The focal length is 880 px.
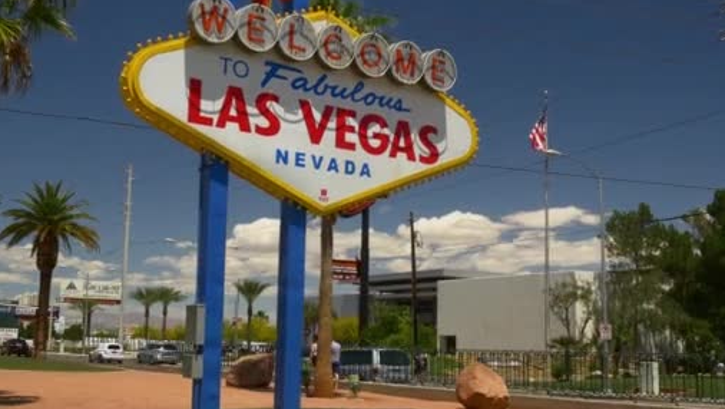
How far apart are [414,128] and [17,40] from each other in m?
10.2

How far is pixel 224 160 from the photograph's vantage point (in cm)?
1478

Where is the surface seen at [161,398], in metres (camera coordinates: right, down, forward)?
(-5.62, 5.39, 24.41)

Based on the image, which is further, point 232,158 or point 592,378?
point 592,378

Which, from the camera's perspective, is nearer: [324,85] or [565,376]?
[324,85]

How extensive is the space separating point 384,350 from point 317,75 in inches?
825

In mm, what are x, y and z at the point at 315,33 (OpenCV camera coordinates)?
(-841, -3077, 15788)

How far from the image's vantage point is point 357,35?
16.7 meters

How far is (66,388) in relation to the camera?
2786 centimetres

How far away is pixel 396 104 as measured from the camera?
16814 mm

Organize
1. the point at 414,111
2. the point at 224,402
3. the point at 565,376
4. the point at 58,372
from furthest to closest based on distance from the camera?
the point at 58,372 → the point at 565,376 → the point at 224,402 → the point at 414,111

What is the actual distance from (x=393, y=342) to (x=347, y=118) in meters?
57.1

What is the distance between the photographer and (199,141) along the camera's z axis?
1441 centimetres

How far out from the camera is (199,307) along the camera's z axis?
14.3m

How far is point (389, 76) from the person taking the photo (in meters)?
16.7

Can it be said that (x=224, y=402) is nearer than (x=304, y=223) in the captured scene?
No

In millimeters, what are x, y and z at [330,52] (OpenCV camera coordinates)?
(-586, -2757, 15892)

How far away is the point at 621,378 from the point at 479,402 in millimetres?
14793

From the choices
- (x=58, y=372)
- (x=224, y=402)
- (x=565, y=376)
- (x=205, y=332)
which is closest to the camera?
(x=205, y=332)

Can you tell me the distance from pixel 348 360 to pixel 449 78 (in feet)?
66.8

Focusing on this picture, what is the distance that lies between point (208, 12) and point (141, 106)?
1996mm

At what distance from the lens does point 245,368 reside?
30.7 meters

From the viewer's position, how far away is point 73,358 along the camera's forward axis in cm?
6829
